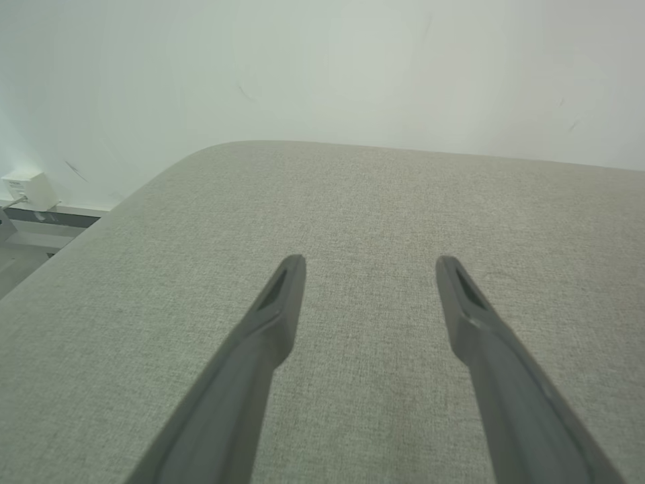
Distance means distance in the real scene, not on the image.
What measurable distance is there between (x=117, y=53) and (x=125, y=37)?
0.04 m

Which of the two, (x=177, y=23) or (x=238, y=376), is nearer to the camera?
(x=238, y=376)

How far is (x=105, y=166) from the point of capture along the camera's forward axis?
2.660 ft

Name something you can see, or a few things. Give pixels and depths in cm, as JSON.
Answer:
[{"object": "small white box", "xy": [23, 189], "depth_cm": 87.9}]

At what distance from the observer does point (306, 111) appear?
2.009ft

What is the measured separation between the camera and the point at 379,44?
0.52 meters

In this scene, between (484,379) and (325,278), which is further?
(325,278)

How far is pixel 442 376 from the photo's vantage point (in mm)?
168

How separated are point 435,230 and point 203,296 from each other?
17.9cm

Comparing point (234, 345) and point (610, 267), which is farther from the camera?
point (610, 267)

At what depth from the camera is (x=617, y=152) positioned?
1.671 feet

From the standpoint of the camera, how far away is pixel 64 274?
27.3cm

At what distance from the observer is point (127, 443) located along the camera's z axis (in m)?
0.16

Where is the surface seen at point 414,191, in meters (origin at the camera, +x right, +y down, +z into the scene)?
(0.089, -0.049, 0.311)

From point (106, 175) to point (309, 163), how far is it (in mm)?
663

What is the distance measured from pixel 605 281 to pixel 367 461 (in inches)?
7.73

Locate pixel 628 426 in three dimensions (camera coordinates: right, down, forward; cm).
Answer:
(15.0, 9.1, 13.6)

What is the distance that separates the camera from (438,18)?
1.578ft
